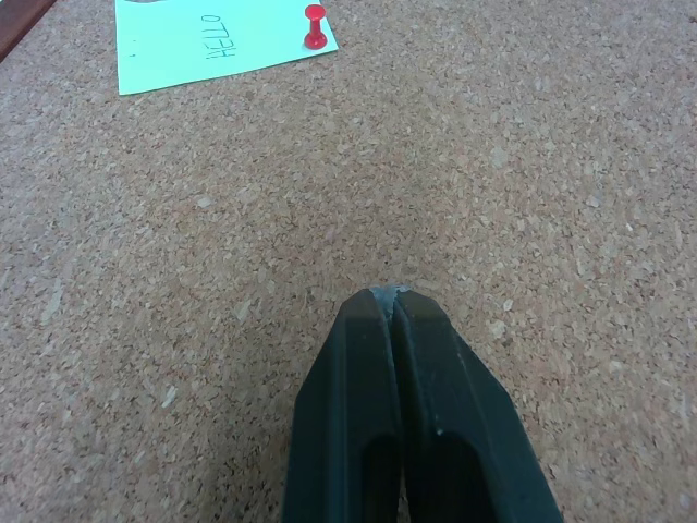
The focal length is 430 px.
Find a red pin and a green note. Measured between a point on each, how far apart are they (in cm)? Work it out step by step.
Red pin: pixel (317, 25), depth ≈ 14.4 cm
Green note: pixel (208, 49), depth ≈ 15.4 cm
Offset in the image plane ≈ 4.0 cm
Depth offset = 15.4 - 14.4 = 1.0 cm
Distance = √(offset in the image plane² + depth offset²) = √(4.0² + 1.0²) = 4.1 cm
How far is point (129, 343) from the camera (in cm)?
10.4
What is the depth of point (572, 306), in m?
0.106
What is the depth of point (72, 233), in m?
0.119
